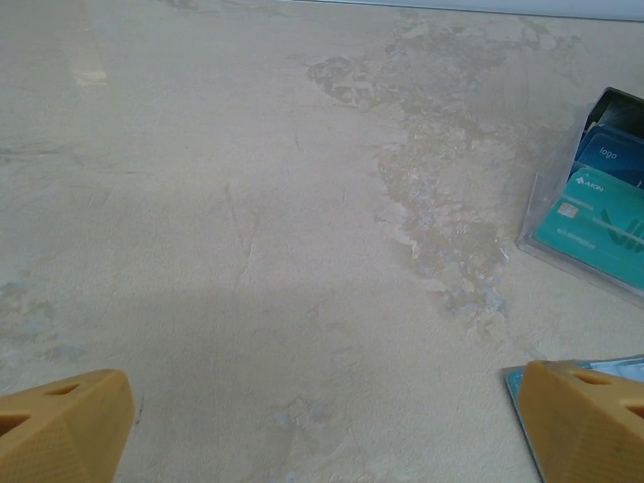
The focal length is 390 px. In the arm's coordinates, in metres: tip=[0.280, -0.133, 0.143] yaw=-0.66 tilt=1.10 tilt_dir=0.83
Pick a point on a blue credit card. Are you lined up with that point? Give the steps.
Blue credit card: pixel (609, 153)
Where the gripper would land if it went straight down: (280, 458)
Gap right in the picture ≈ 0.222 m
Gap up in the picture ≈ 0.192 m
Picture right, in the arm's axes = (cos(yaw), sin(yaw)) = (cos(-0.66), sin(-0.66)) = (0.790, -0.613)
Picture up, in the arm's axes = (-sin(yaw), cos(yaw)) = (0.613, 0.790)
Move = gap right * picture right + gap up * picture up = 0.222 * (0.790, -0.613) + 0.192 * (0.613, 0.790) = (0.293, 0.016) m
New position = tip + move = (0.280, -0.133) + (0.293, 0.016) = (0.573, -0.117) m
Length of the move = sqrt(0.293^2 + 0.016^2) = 0.293 m
Lined up (within 0.02 m)? 0.293 >= 0.02, so no
